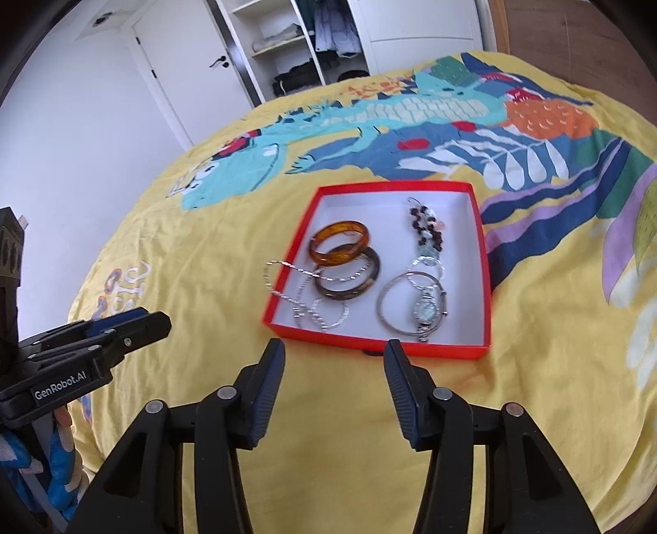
The range from the camera to the red box located at [444, 348] is 17.7 centimeters.
From the viewpoint of this photo, the bedspread located at [185, 255] is 41.1 centimeters away.
The estimated depth of pixel [291, 190] from the camera is 41.3 centimeters.
Measured from the camera, the wristwatch located at [425, 314] sits behind pixel [274, 364] by 12.7 centimeters.
